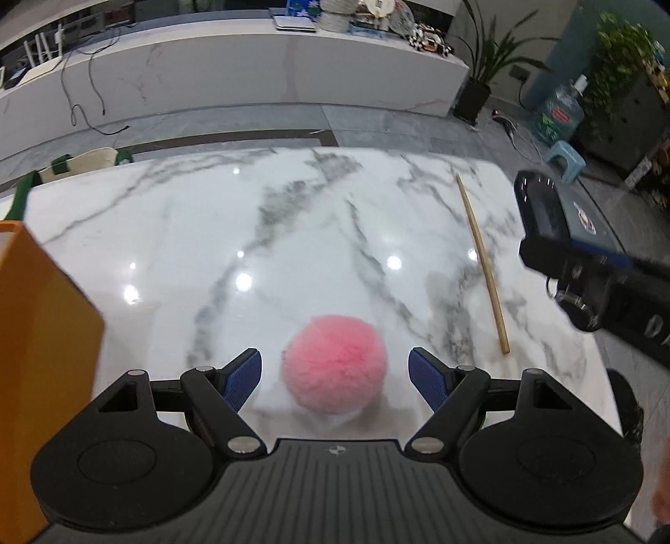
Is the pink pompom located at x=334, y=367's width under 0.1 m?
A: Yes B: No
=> A
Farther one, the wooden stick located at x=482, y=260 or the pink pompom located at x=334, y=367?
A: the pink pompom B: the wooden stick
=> B
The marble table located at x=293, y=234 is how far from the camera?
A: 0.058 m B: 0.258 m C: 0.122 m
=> B
